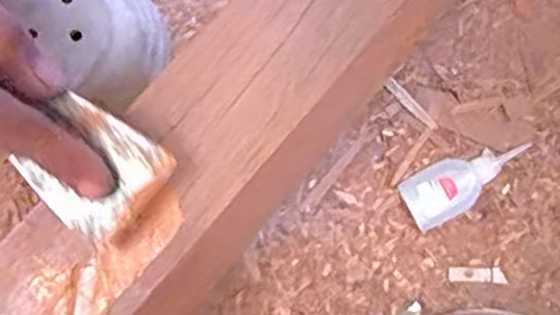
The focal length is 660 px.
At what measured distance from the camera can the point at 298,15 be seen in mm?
302

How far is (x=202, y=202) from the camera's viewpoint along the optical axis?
0.294 m

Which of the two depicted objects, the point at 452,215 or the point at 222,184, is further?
the point at 452,215

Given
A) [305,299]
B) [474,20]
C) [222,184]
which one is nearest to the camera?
[222,184]

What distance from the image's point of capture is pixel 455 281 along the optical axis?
0.417m

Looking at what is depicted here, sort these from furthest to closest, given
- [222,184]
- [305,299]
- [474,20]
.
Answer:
[474,20]
[305,299]
[222,184]

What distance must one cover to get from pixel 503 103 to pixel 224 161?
224mm

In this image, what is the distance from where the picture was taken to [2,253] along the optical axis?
0.987 feet

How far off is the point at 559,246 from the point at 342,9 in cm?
22.5

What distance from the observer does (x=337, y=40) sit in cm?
29.6

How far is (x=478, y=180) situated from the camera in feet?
1.358

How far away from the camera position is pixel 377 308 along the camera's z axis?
40.7 cm

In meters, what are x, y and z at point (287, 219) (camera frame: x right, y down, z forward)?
(0.006, 0.039, 0.431)

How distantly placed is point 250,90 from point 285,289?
0.152m

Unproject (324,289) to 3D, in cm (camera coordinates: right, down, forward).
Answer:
(2.8, 7.9, 40.9)

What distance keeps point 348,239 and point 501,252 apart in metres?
0.098

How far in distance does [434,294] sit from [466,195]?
0.212 feet

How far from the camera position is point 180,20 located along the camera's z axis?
0.484 metres

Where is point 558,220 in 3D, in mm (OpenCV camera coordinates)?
(178, 41, 411)

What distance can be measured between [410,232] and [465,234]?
0.035 m

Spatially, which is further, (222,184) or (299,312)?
(299,312)

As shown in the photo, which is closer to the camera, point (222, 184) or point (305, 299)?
point (222, 184)

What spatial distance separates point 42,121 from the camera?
0.258 m
